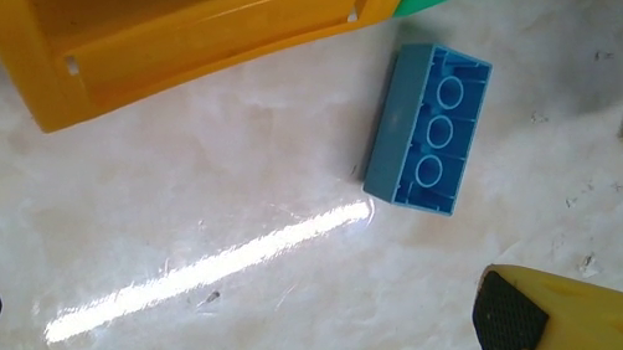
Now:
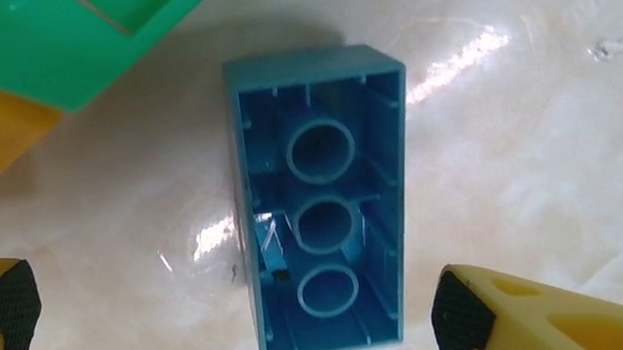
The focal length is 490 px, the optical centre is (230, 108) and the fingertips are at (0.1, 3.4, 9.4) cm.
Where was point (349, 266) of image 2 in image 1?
[441, 160]
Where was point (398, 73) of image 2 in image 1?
[489, 68]
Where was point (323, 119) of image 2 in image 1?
[455, 77]
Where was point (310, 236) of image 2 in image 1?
[431, 135]
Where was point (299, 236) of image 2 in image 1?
[428, 132]
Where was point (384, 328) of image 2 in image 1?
[446, 203]
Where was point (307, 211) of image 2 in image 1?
[436, 120]
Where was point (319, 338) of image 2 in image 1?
[417, 198]
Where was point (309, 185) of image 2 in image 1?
[440, 107]
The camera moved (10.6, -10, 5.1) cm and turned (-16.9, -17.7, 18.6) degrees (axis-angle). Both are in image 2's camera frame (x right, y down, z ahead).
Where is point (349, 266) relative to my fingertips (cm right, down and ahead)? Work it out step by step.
Match in image 1: (441, 160)
Lens distortion: small
Without the rotation = (441, 160) rotated by (16.9, 17.7, -18.6) degrees = (648, -108)
Shift in y = -108 - 266 = -374 px
Pixels from centre = -108 - 108 = -216 px
Depth = (focal length * move down - pixels from centre * move ahead) / shift = (490 * (-10) - (-216) * 5.1) / (-374) = (-4900 - (-1101.6)) / (-374) = -3798.4 / (-374) = 10.2 cm
Right of the camera = (x - centre x) * depth / focal length = (349 - 230) * 10.2 / 490 = 2.5 cm
Down from the camera = (y - centre y) * depth / focal length = (266 - 108) * 10.2 / 490 = 3.3 cm
Offset = (right, down, depth) - fingertips = (2.5, 3.3, 10.2) - (0.1, 3.4, 9.4) = (2.4, -0.1, 0.8) cm
Would the fingertips close on that exact spot? maybe
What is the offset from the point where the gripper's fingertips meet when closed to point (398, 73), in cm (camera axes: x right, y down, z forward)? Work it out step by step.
Match in image 1: (489, 68)
Lens distortion: small
Without the rotation = (489, 68) rotated by (16.9, 17.7, -18.6) degrees = (709, -266)
Shift in y = -266 - 73 = -339 px
Pixels from centre = -266 - 108 = -374 px
Depth = (focal length * move down - pixels from centre * move ahead) / shift = (490 * (-10) - (-374) * 5.1) / (-339) = (-4900 - (-1907.4)) / (-339) = -2992.6 / (-339) = 8.8 cm
Right of the camera = (x - centre x) * depth / focal length = (398 - 230) * 8.8 / 490 = 3.0 cm
Down from the camera = (y - centre y) * depth / focal length = (73 - 108) * 8.8 / 490 = -0.6 cm
Offset = (right, down, depth) - fingertips = (3.0, -0.6, 8.8) - (0.1, 3.4, 9.4) = (2.9, -4.0, -0.6) cm
Would the fingertips close on that exact spot? no
